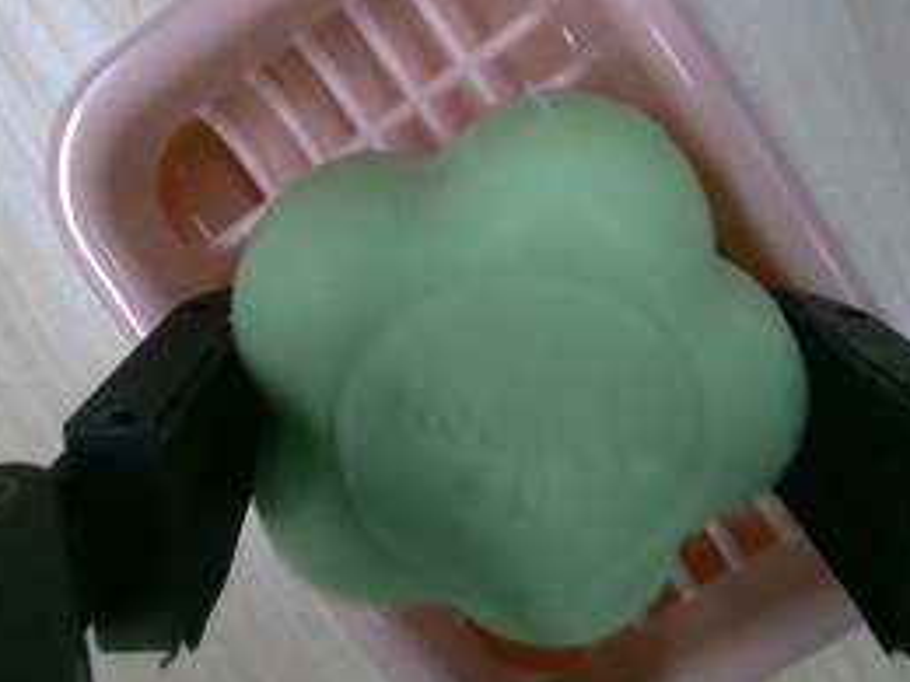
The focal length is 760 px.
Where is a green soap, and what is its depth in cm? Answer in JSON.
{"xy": [526, 365], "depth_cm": 7.0}
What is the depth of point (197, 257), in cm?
10.9
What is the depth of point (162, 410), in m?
0.07
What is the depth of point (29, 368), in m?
0.14
